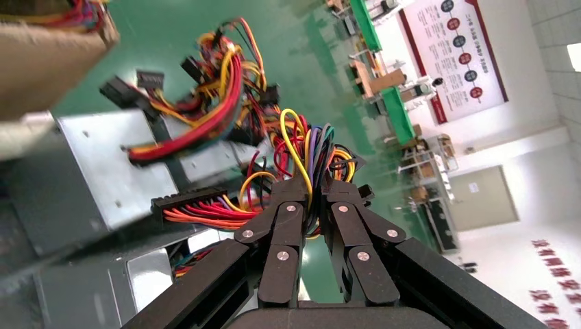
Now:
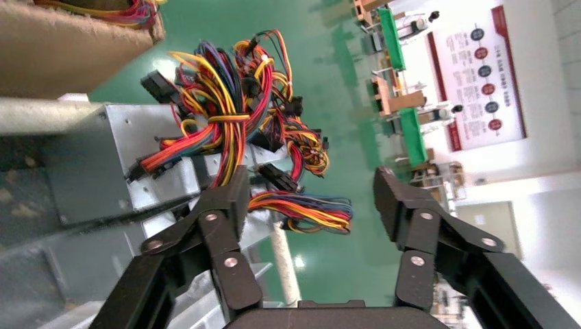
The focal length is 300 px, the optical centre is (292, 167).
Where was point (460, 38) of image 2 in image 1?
[431, 11]
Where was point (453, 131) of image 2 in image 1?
[437, 105]
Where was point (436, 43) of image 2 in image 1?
[408, 19]
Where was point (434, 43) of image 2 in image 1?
[406, 20]
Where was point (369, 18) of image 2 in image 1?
[339, 3]
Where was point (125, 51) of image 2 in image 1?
[77, 60]
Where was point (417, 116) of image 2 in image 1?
[399, 94]
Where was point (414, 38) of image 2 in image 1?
[386, 17]
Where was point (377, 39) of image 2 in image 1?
[349, 23]
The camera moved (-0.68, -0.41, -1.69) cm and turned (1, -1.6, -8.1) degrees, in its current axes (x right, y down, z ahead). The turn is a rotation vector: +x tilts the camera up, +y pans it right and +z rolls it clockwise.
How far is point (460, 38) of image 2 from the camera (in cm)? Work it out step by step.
In image 1: (431, 11)
Lens distortion: small
Without the rotation = (431, 11) rotated by (-1, 1.6, 8.1) degrees = (461, 37)
Shift in x = 461 - 460 = 1 px, too small to triangulate
Estimated depth ≈ 396.1 cm
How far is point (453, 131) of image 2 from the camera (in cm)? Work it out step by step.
In image 1: (437, 105)
Lens distortion: small
Without the rotation = (437, 105) rotated by (-1, 1.6, 8.1) degrees = (454, 131)
Shift in x = 454 - 453 = 1 px, too small to triangulate
Estimated depth ≈ 411.1 cm
